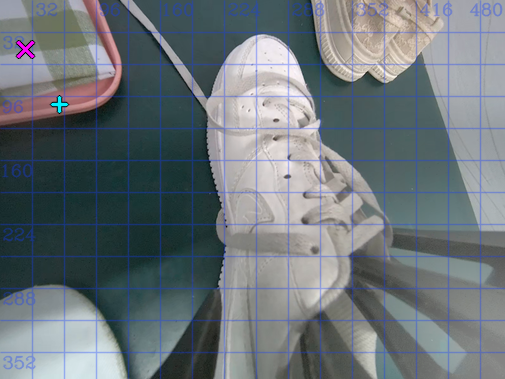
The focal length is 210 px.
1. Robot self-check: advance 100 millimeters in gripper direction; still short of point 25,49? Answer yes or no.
no
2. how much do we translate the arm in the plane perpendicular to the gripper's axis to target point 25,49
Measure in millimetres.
136 millimeters to the left, then 98 millimeters up
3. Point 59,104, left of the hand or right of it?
left
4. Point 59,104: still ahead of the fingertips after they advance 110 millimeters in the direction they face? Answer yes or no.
no
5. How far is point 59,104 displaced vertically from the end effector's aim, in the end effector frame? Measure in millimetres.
71 millimeters up
